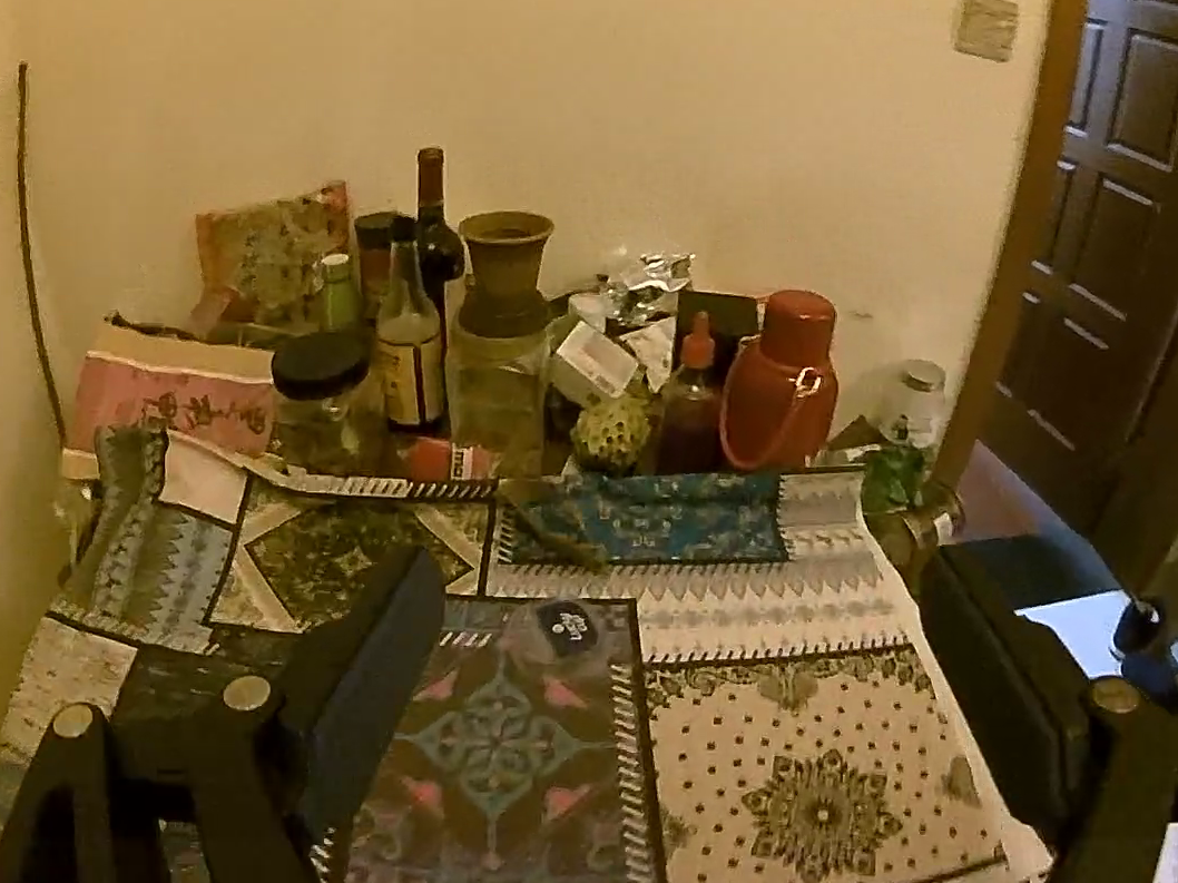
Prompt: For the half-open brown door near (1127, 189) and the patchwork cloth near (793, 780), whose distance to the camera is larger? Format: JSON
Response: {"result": "half-open brown door"}

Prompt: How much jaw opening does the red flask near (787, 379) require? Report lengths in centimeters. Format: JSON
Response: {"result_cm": 10}

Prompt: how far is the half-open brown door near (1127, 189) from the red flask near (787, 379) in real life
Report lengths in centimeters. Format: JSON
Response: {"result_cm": 141}

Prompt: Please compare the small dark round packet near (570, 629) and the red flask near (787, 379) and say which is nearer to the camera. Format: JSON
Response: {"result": "small dark round packet"}

